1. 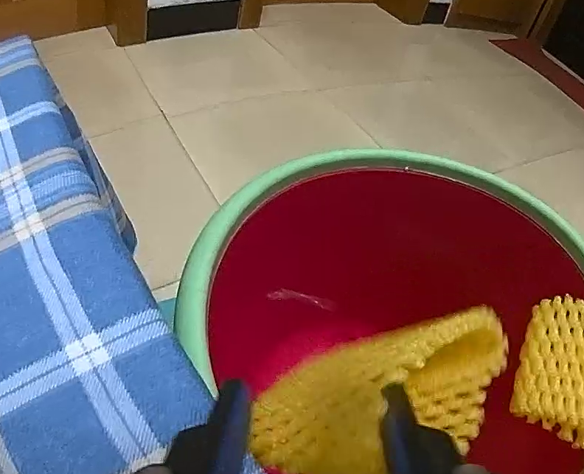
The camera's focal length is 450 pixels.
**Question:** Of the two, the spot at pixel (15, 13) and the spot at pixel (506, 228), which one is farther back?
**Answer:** spot at pixel (15, 13)

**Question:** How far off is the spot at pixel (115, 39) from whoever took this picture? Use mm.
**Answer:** 1390

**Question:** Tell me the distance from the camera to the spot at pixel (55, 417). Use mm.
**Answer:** 126

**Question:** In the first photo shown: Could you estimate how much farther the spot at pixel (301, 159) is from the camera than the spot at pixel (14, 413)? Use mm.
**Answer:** 136

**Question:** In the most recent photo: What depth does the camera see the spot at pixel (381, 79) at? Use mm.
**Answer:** 1514

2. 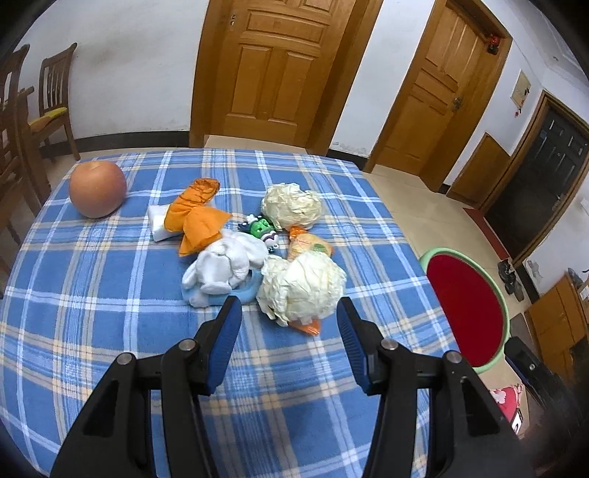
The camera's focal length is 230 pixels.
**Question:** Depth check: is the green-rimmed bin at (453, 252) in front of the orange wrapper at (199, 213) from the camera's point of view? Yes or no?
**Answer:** no

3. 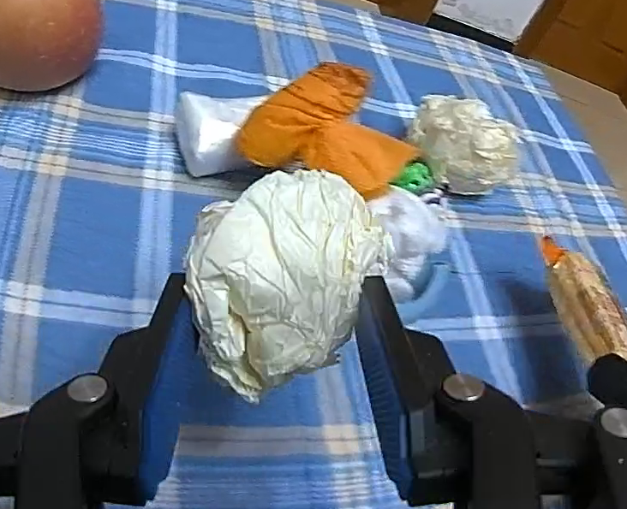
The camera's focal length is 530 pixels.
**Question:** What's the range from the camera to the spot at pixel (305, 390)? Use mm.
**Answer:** 193

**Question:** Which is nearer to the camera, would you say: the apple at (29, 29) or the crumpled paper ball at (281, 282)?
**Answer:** crumpled paper ball

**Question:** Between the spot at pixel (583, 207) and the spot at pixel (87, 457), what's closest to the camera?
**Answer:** spot at pixel (87, 457)

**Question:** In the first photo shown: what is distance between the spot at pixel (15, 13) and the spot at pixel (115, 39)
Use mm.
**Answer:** 400

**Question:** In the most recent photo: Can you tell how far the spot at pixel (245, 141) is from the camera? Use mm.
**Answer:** 210

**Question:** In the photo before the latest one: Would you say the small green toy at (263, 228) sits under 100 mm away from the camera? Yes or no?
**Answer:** no

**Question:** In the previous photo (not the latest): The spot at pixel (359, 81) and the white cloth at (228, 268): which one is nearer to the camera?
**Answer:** white cloth at (228, 268)

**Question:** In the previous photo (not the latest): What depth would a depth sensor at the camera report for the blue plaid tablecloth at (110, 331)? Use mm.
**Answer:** 132

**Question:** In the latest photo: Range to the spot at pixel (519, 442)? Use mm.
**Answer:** 69

